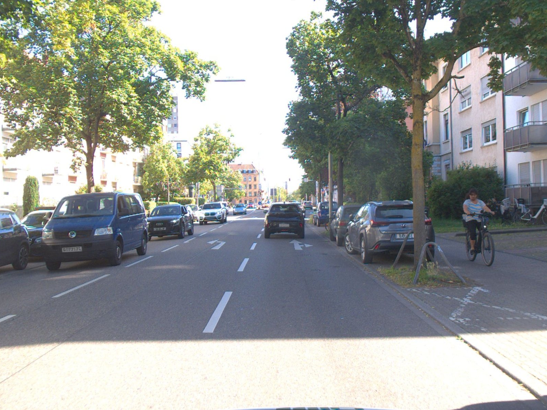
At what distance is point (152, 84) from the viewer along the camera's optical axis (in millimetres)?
21531

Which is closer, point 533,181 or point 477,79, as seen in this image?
point 533,181

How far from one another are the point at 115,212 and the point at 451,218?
841 inches

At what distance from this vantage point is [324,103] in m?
25.6

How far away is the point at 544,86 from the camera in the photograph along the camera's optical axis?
26195 millimetres

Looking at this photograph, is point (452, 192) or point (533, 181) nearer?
point (533, 181)

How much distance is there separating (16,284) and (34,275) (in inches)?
72.0

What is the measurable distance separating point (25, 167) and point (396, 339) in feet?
131

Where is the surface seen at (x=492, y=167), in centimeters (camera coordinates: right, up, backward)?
(1248, 205, -3112)

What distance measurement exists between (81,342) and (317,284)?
529 centimetres

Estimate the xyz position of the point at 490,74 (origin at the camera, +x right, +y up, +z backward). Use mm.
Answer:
(4852, 2776, -12186)

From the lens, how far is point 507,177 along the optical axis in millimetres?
31314

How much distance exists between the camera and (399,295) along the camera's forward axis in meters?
9.28

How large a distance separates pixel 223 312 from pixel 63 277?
6526mm

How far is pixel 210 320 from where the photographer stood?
24.1 ft

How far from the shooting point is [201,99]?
22952 mm

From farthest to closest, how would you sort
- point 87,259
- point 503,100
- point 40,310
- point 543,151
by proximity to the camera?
1. point 503,100
2. point 543,151
3. point 87,259
4. point 40,310

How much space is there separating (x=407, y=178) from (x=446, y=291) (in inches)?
642

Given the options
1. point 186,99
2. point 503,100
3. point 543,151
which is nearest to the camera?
point 186,99

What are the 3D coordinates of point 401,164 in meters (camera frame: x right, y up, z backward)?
(5.75, 1.71, -24.53)

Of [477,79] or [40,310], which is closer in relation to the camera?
[40,310]

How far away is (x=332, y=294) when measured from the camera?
935cm

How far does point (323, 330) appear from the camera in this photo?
6775mm
